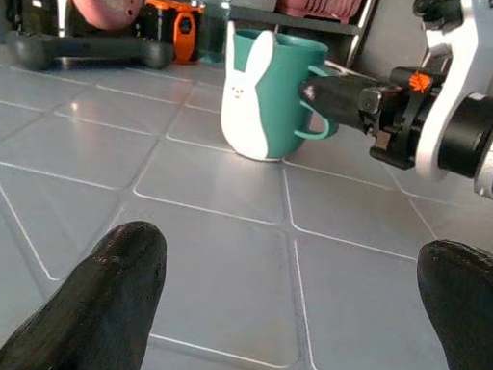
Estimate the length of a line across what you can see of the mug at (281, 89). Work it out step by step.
Physical size ≈ 9.8 cm
Edges: (276, 159), (285, 35)
Size in the image = √((285 − 276)² + (159 − 35)²) = 124 px
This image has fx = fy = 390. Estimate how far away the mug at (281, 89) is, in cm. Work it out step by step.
Distance = focal length × physical size / size in the image = 390 × 9.8 / 124 = 30.8 cm
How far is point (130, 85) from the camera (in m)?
0.462
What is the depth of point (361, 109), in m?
0.233
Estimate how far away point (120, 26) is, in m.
0.569
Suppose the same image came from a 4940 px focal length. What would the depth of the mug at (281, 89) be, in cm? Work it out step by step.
Distance = focal length × physical size / size in the image = 4940 × 9.8 / 124 = 390.4 cm
